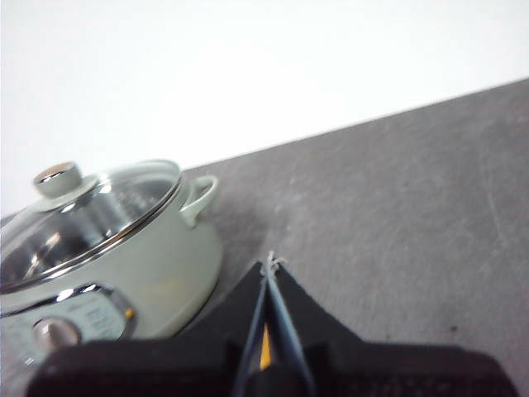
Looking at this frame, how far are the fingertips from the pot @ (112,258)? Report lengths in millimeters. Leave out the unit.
241

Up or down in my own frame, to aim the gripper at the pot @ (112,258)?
down

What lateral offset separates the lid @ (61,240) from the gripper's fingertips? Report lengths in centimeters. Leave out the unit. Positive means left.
26

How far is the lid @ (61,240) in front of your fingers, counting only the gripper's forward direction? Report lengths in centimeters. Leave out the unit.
30

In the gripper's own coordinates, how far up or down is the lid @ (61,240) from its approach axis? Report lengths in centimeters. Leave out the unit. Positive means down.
15

